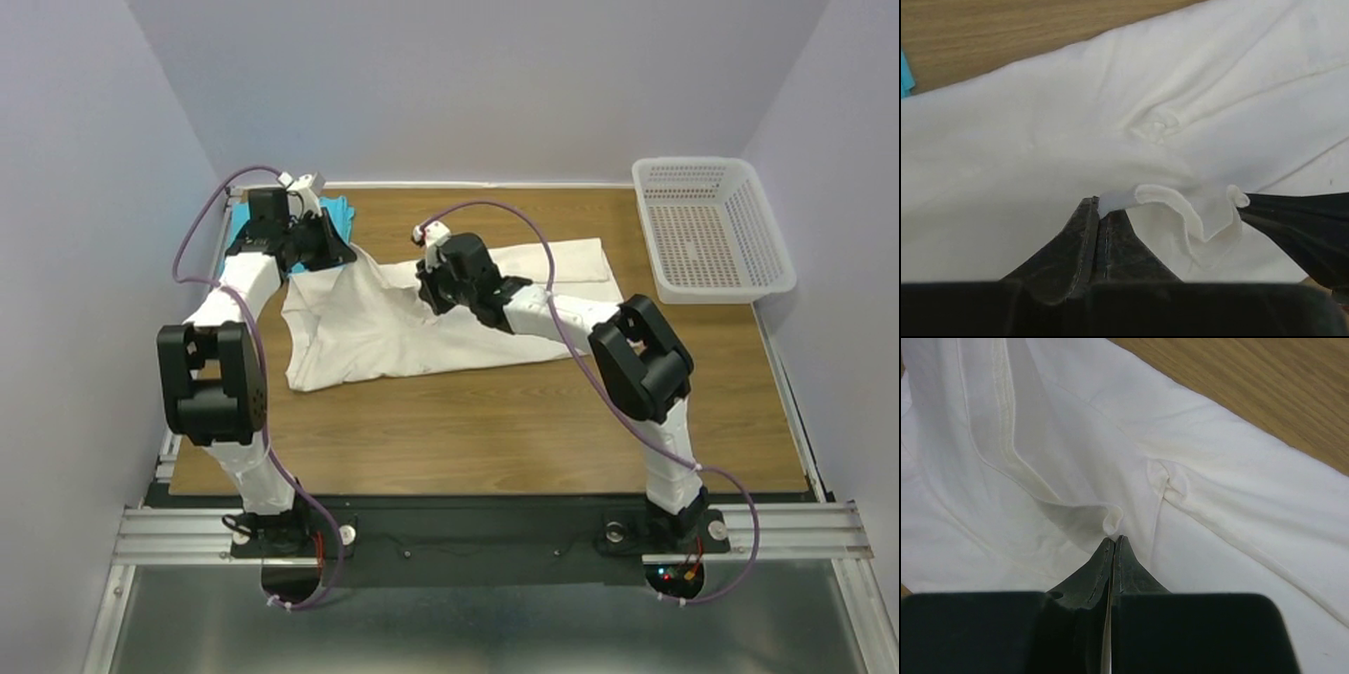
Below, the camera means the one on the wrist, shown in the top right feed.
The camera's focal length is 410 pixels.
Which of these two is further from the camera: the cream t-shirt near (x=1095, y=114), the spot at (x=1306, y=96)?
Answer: It's the spot at (x=1306, y=96).
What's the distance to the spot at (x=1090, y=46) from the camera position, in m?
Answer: Its depth is about 0.275 meters.
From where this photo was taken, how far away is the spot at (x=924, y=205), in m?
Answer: Maybe 0.231 meters.
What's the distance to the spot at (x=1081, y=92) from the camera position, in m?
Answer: Close to 0.272 meters.
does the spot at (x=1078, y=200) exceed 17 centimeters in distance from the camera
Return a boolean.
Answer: true
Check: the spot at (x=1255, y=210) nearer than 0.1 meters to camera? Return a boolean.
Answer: false
